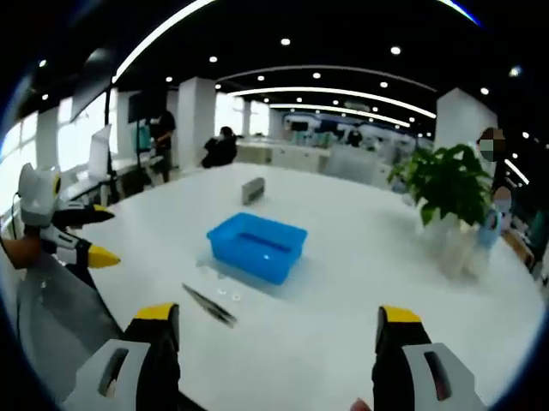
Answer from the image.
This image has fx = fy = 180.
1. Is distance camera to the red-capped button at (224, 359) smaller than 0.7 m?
This photo doesn't show any red-capped button.
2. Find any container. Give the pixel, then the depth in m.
(258, 247), 0.397 m
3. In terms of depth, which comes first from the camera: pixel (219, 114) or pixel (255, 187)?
It's pixel (255, 187).
